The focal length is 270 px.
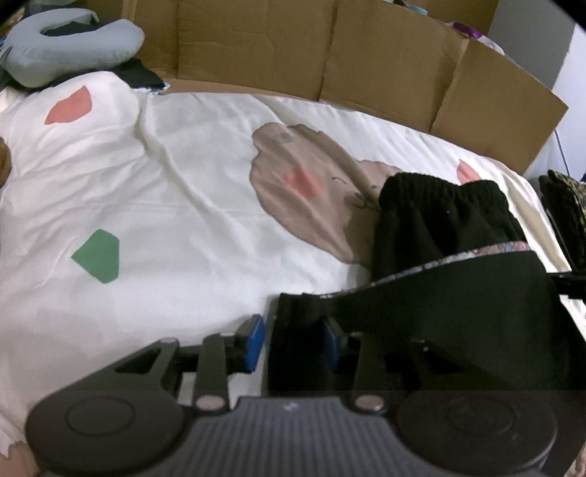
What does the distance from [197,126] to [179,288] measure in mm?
206

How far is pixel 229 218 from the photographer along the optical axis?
8.04 inches

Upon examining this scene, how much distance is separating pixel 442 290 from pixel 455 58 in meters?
0.406

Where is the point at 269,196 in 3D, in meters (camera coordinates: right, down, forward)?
(-0.019, -0.051, 0.224)

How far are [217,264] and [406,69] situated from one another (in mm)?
426

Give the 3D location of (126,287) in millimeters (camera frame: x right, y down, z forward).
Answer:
(-111, 20, 156)

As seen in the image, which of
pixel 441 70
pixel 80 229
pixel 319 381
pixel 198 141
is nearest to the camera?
pixel 319 381

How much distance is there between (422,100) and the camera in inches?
14.40

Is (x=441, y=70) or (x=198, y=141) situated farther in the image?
(x=441, y=70)

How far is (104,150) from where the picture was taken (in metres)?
0.230

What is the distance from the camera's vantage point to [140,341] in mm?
139

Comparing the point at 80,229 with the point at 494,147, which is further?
the point at 494,147

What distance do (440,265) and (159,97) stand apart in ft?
1.334

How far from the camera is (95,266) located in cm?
16.0

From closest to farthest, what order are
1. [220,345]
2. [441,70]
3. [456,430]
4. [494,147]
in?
[456,430], [220,345], [441,70], [494,147]

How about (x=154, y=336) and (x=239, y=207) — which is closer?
(x=154, y=336)

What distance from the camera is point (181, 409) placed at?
53mm

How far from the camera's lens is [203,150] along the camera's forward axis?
0.249 m

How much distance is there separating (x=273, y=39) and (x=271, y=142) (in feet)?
0.877

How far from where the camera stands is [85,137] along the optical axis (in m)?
0.228

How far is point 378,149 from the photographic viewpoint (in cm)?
31.1

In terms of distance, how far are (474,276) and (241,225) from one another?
0.557 ft

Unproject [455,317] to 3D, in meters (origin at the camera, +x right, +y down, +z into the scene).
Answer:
(0.094, 0.035, 0.132)
